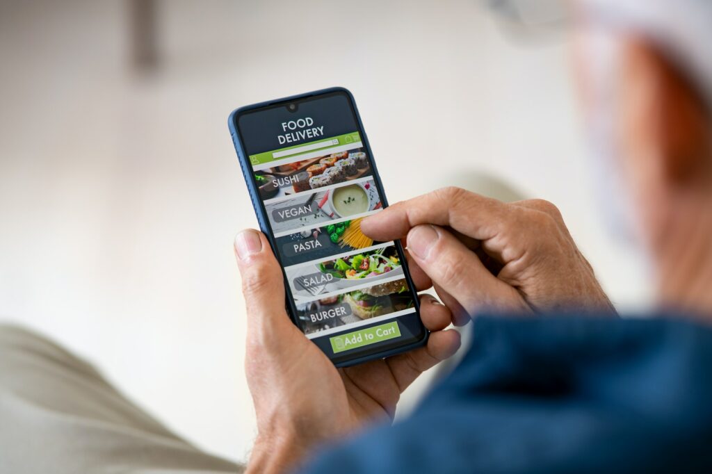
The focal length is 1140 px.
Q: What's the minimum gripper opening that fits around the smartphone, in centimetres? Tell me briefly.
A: The estimated width of the smartphone is 6.7 centimetres.
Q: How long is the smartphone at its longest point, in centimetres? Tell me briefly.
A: The longest visible dimension of the smartphone is 15.3 centimetres.
